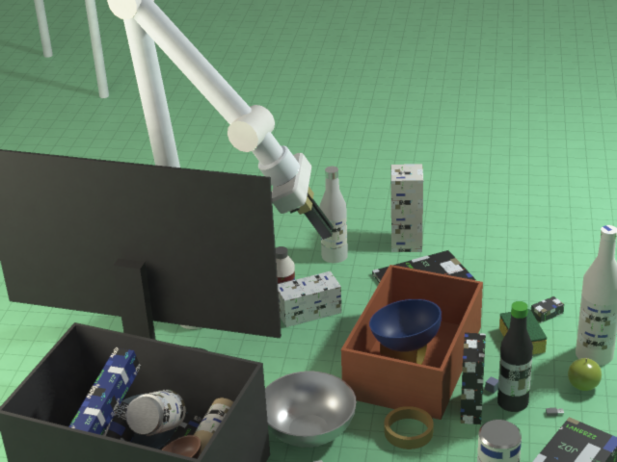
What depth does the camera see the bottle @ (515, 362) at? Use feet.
7.1 feet
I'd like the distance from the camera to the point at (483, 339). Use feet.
7.2 feet
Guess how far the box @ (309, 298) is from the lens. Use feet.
8.1 feet
